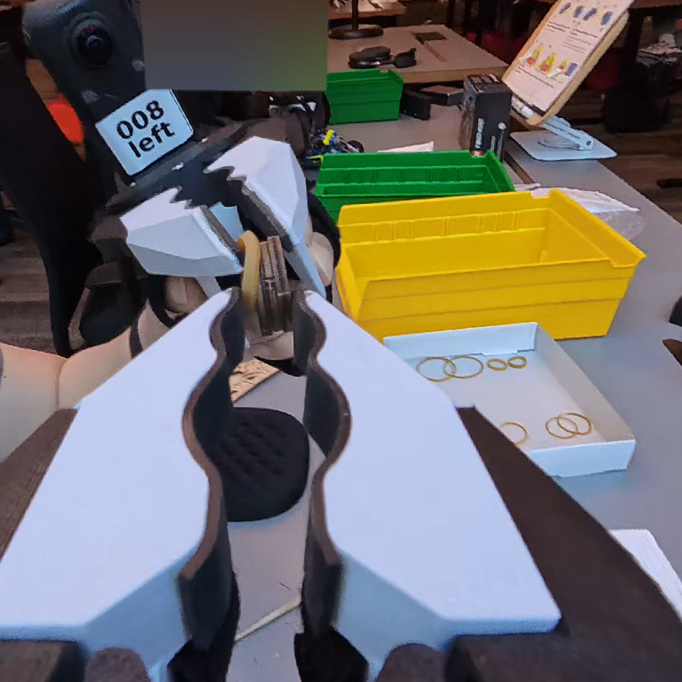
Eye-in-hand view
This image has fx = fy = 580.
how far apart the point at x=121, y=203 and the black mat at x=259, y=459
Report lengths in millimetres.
309 millimetres
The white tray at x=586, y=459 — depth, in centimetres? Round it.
51 centimetres
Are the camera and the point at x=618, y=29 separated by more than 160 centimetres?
No
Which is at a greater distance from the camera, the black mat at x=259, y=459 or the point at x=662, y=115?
The point at x=662, y=115
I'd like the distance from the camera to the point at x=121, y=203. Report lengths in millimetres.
240 millimetres
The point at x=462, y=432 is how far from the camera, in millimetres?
93 millimetres
